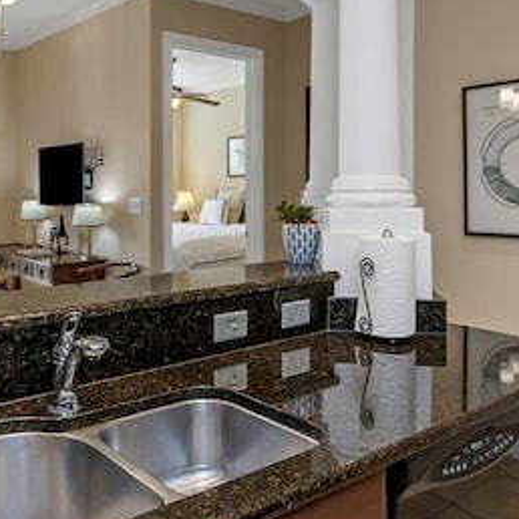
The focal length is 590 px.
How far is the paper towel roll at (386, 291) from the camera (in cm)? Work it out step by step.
Edge pixels: (388, 229), (385, 339)
True span: about 32.9 cm
Span in the image = sqrt((388 - 385)^2 + (339 - 229)^2) = 110 px
Distance from the camera = focal length * true span / span in the image = 590 * 32.9 / 110 = 176.5 cm
